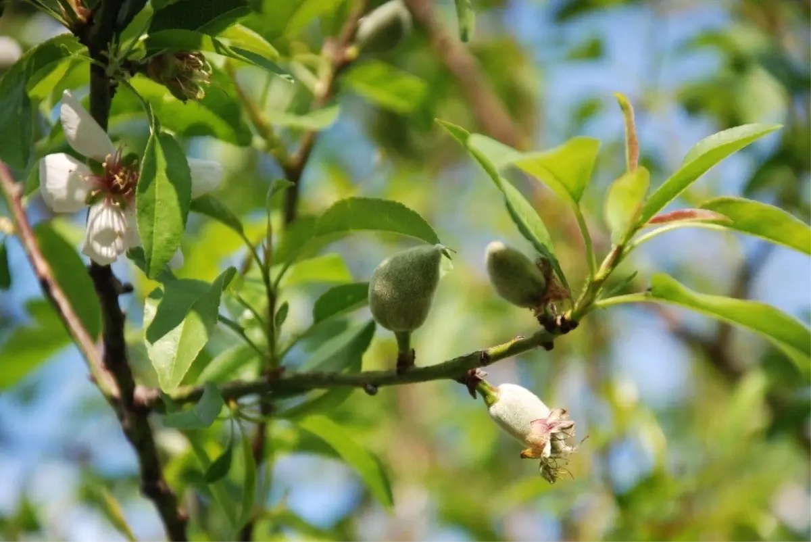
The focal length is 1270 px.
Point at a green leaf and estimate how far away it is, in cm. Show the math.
Pixel: (509, 192)
Edges: (438, 119), (568, 286)
Size in pixels = sqrt((568 - 438)^2 + (286 - 119)^2) = 212 px
Real size ≈ 4.6 cm
Depth = focal length * real size / size in pixels = 1270 * 4.6 / 212 = 27.6 cm
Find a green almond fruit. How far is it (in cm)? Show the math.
Pixel: (405, 287)
Edges: (382, 326), (437, 244)
Size in pixels = sqrt((437 - 382)^2 + (326 - 244)^2) = 99 px
Real size ≈ 2.2 cm
Depth = focal length * real size / size in pixels = 1270 * 2.2 / 99 = 28.2 cm
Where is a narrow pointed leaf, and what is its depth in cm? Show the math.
Pixel: (161, 199)
Edges: (155, 278), (166, 133)
Size in pixels = sqrt((166 - 155)^2 + (278 - 133)^2) = 145 px
Real size ≈ 3.1 cm
Depth = focal length * real size / size in pixels = 1270 * 3.1 / 145 = 27.2 cm
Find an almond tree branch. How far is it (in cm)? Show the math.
Pixel: (353, 378)
Edges: (139, 404), (555, 336)
Size in pixels = sqrt((555 - 139)^2 + (404 - 336)^2) = 422 px
Real size ≈ 9.5 cm
Depth = focal length * real size / size in pixels = 1270 * 9.5 / 422 = 28.6 cm
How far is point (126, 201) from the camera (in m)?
0.30
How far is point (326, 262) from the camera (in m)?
0.35
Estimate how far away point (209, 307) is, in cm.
27.5
